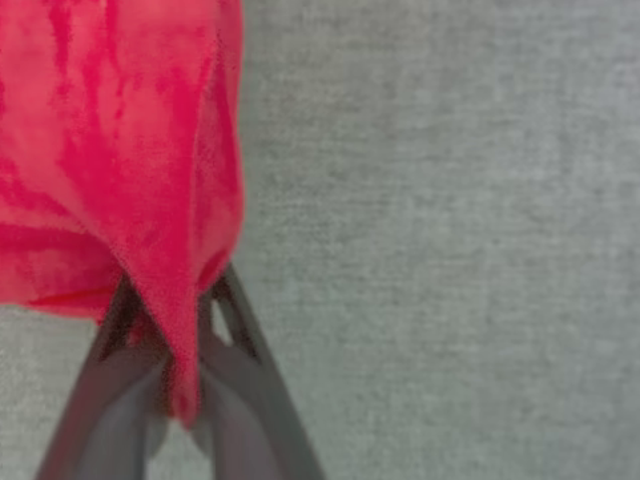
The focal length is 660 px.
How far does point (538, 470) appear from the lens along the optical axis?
0.146 meters

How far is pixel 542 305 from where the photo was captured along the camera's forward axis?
135 millimetres

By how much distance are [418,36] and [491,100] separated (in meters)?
0.017

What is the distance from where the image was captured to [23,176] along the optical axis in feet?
0.349

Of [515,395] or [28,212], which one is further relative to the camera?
[515,395]

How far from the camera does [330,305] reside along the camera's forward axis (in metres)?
0.128

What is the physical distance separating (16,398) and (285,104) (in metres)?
0.077

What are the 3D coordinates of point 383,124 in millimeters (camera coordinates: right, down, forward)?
(11, -21, 121)

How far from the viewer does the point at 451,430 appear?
0.140 meters

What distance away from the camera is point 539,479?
0.146 m

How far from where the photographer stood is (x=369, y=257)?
0.416 feet

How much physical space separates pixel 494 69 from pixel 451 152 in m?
0.016

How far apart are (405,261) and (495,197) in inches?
0.77

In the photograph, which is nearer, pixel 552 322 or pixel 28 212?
pixel 28 212

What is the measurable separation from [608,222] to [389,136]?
4.4cm

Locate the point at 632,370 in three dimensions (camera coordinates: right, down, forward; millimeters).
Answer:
(59, 25, 142)

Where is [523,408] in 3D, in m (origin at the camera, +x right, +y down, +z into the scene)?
(0.039, 0.033, 0.141)

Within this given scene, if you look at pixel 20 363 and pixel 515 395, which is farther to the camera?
pixel 515 395

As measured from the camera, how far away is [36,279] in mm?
113

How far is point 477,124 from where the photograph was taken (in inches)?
4.89

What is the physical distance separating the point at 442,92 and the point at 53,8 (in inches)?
2.71
